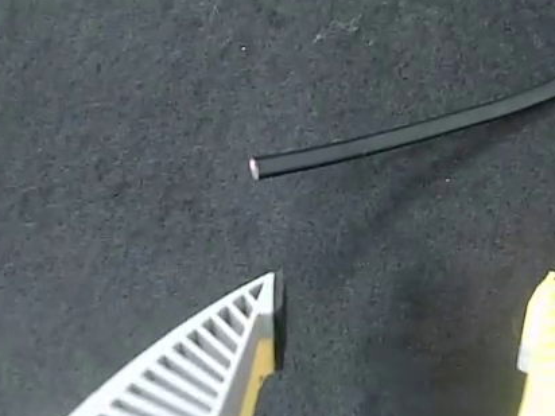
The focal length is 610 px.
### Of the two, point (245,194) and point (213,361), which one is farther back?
Point (245,194).

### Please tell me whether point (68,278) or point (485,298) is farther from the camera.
Point (68,278).

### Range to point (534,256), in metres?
0.155 m.

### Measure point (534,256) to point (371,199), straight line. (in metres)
0.045 m.

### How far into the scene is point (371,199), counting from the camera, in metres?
0.168 m.

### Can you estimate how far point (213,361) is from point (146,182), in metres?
0.093 m.

